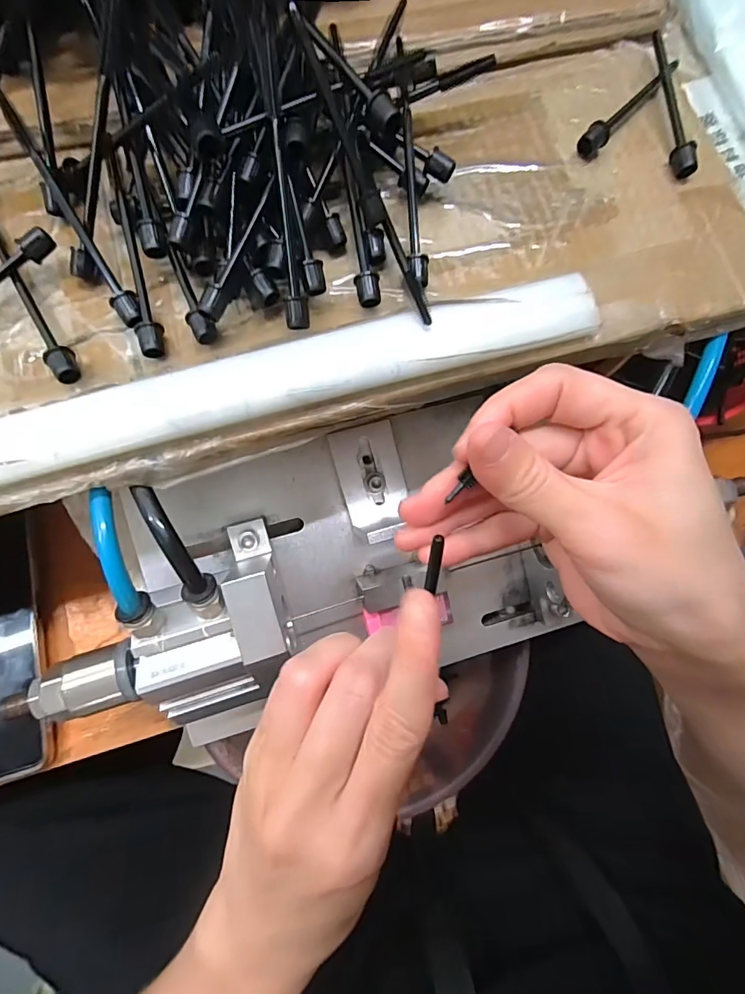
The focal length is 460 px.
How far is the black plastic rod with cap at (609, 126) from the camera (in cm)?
22.1
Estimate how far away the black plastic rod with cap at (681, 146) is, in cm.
22.0
